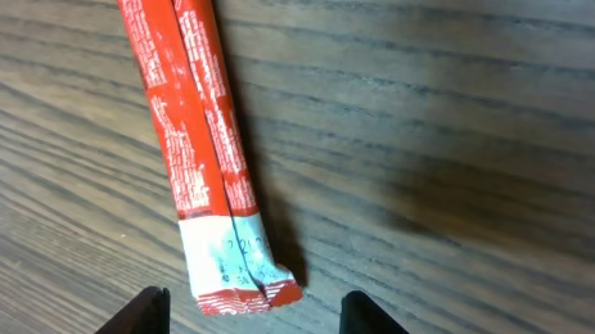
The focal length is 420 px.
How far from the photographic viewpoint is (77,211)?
0.149 meters

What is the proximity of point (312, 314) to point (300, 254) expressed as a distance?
0.020 metres

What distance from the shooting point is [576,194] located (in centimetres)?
10.2

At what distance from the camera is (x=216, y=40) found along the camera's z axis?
108mm

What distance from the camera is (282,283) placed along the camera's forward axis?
0.121 metres

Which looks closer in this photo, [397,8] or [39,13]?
[397,8]

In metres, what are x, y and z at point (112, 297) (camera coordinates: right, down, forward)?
(-0.072, 0.051, 0.156)

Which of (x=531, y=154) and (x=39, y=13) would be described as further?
(x=39, y=13)

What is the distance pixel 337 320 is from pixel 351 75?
0.240 feet

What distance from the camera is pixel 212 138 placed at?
0.365 feet

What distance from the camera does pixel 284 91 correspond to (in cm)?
11.4

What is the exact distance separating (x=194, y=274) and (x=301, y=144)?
0.051m

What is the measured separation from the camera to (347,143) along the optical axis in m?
0.113

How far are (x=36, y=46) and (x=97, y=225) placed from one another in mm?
67

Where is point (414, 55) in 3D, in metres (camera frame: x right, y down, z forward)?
(0.028, -0.027, 0.103)

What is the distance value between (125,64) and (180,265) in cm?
6.9

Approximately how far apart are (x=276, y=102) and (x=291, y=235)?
4.0cm

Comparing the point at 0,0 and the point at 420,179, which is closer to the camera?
the point at 420,179

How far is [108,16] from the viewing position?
4.86 inches

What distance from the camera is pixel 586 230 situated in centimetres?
10.3

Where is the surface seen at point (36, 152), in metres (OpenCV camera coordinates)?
(-0.098, -0.005, 0.148)
